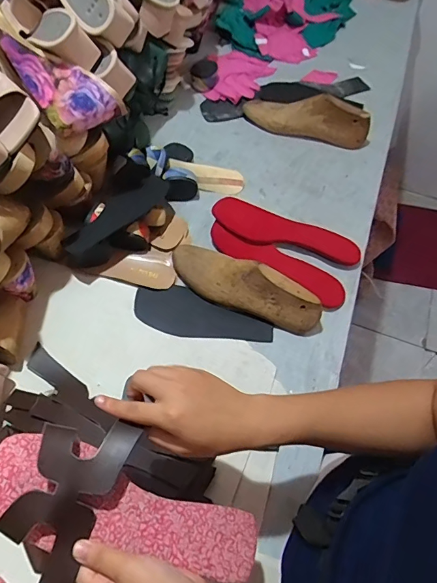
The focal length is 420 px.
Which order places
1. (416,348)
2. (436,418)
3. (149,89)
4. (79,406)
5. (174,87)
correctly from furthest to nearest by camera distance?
(416,348) > (174,87) > (149,89) > (79,406) > (436,418)

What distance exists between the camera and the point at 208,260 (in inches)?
25.36

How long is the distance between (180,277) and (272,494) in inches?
13.01

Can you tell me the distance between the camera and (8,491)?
1.130 ft

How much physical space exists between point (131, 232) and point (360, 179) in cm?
44.7

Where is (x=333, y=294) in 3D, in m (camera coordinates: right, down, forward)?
(0.177, 0.004, 0.661)

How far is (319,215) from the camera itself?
0.74 m

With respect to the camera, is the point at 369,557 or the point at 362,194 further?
the point at 362,194

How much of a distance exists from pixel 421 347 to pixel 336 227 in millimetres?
966

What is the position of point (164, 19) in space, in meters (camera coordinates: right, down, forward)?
(-0.093, -0.466, 0.723)

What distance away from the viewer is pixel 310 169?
0.81 meters

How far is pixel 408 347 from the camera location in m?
1.49

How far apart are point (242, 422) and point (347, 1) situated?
121.1cm

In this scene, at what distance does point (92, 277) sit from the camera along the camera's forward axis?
0.65 m

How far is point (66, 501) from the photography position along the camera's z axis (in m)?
0.34

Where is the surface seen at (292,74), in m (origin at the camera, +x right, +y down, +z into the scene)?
(0.170, -0.502, 0.989)

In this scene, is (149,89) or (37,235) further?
(149,89)

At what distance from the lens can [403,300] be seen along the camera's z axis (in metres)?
1.57

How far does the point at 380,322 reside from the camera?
1520 mm

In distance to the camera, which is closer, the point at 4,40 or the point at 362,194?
the point at 4,40

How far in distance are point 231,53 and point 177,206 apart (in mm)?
467

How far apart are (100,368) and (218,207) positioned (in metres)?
0.32

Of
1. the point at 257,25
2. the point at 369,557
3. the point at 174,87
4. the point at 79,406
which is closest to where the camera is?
the point at 369,557
